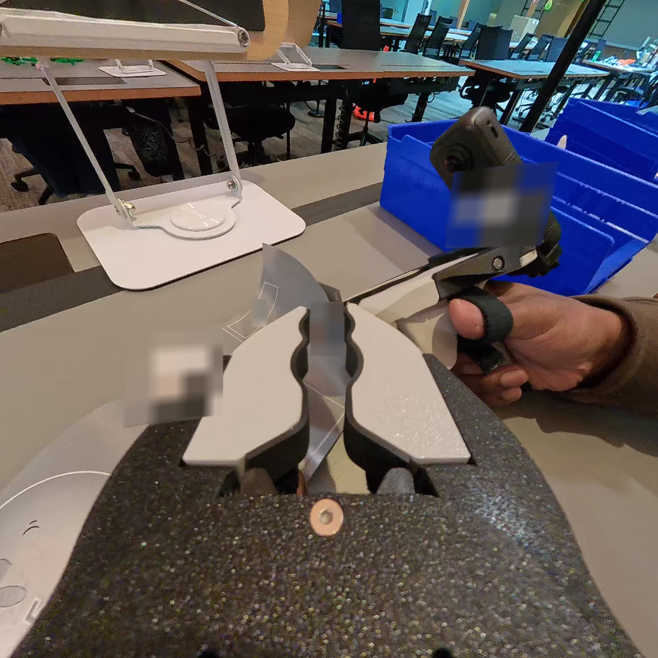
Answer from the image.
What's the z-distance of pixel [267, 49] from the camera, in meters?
0.312m
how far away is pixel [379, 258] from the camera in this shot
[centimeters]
34.4cm
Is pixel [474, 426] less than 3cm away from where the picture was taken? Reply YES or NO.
NO
